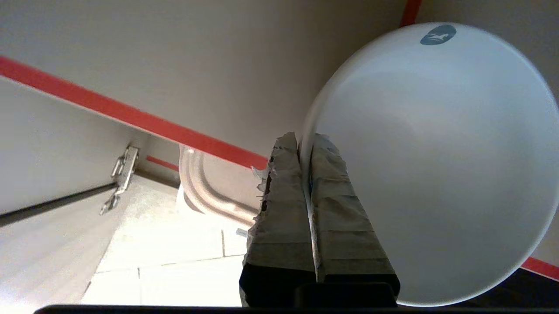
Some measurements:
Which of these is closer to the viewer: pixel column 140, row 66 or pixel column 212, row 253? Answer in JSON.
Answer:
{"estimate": "pixel column 140, row 66"}
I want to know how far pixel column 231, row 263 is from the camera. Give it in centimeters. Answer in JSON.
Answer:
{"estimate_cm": 65.5}
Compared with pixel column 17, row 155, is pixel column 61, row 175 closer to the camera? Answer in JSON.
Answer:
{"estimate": false}
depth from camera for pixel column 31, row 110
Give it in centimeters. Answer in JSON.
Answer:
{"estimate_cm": 19.8}
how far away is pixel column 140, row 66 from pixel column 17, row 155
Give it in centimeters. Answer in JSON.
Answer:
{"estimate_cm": 13.3}
